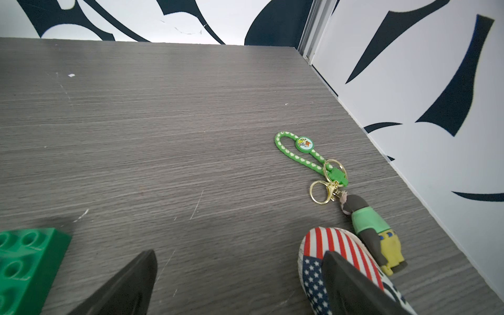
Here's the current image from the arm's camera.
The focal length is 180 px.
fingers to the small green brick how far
~0.14m.

